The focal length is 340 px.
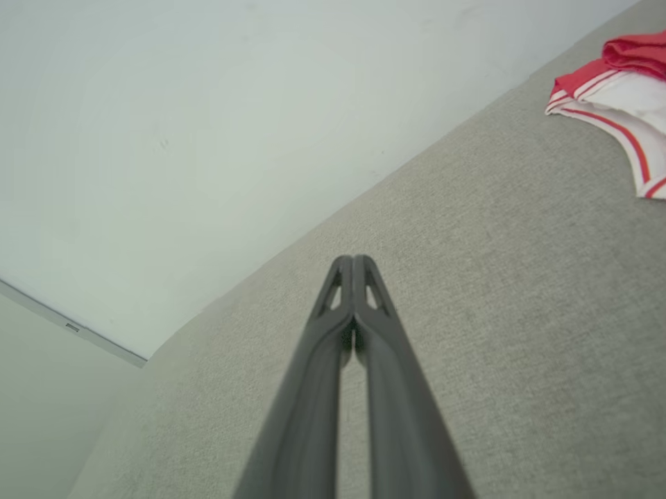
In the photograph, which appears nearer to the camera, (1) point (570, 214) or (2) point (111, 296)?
(1) point (570, 214)

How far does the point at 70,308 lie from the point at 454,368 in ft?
3.934

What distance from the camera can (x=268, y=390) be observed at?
30.5 cm

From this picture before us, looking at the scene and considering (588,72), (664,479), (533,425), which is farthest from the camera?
(588,72)

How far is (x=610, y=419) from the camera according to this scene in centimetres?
13.1

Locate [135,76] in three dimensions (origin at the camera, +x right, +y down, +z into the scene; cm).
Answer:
(-35.1, -30.8, 60.3)

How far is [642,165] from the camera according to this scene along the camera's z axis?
7.10 inches

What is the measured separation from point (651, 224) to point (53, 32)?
2.776ft

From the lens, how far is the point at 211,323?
0.552m

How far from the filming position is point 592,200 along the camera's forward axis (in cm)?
19.5

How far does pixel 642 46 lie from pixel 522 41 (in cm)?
37.4

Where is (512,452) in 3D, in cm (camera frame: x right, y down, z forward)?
(8.1, 9.3, 14.8)

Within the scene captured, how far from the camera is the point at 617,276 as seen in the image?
0.160 meters

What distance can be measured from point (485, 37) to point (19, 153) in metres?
0.937

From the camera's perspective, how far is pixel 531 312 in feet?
0.588

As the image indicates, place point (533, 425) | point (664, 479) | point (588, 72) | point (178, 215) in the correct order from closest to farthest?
point (664, 479), point (533, 425), point (588, 72), point (178, 215)

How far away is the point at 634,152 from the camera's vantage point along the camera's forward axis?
190 millimetres

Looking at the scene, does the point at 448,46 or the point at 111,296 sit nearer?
the point at 448,46

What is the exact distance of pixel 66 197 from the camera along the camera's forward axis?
77.7 centimetres

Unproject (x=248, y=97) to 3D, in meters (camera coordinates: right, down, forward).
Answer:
(-0.151, -0.271, 0.603)

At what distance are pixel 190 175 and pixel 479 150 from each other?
0.588 metres

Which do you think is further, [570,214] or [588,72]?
[588,72]

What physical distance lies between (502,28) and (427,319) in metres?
0.513
